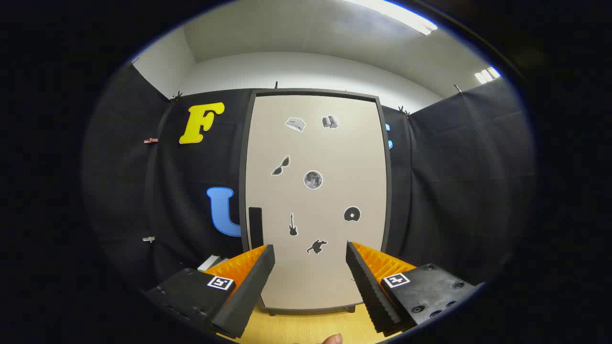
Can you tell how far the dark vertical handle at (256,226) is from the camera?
approximately 33.8 centimetres
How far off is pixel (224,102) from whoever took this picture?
approximately 78.2 centimetres
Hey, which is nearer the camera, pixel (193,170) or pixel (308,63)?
pixel (193,170)
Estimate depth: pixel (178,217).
approximately 64.4 centimetres
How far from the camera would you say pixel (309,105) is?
approximately 37.1 centimetres
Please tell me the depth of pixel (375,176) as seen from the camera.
approximately 37.0 centimetres
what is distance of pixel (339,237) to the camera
approximately 35.2 centimetres
